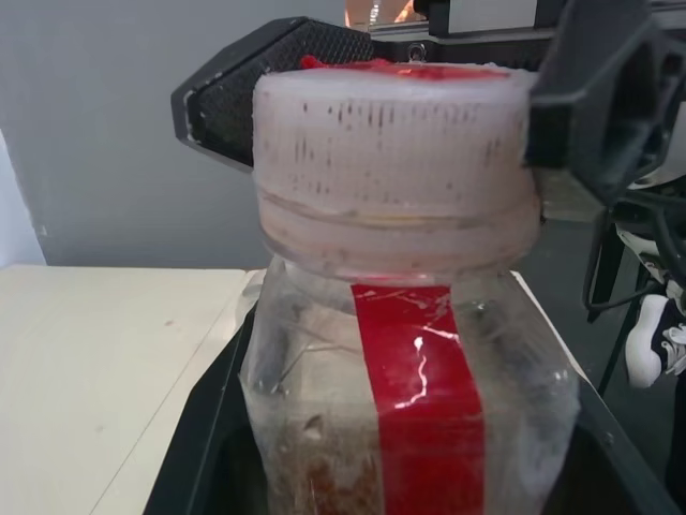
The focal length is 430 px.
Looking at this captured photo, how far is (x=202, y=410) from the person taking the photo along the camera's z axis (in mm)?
63

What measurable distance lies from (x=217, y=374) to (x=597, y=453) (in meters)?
0.06

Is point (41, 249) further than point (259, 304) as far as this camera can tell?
Yes

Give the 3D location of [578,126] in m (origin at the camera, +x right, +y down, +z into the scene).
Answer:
(0.024, -0.014, 0.042)

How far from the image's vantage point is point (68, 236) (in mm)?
704

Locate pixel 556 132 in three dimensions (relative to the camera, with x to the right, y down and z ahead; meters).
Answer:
(0.022, -0.013, 0.042)

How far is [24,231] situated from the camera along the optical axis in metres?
0.70

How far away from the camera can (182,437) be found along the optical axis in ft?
0.20

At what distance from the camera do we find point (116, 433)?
0.35m

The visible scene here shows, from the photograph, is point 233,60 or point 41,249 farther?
point 41,249

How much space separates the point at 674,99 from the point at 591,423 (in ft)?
0.17

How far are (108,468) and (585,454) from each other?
1.160 ft

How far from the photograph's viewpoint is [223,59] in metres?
0.07

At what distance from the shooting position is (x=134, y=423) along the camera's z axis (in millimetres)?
357

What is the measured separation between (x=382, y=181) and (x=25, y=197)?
818 millimetres

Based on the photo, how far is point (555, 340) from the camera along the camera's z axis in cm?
6.4

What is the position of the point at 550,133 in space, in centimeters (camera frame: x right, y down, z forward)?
(2.1, -1.3, 4.3)

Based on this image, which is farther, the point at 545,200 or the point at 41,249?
the point at 41,249

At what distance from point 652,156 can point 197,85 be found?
0.07 meters

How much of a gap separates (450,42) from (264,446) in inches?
3.76

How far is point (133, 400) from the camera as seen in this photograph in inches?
15.07
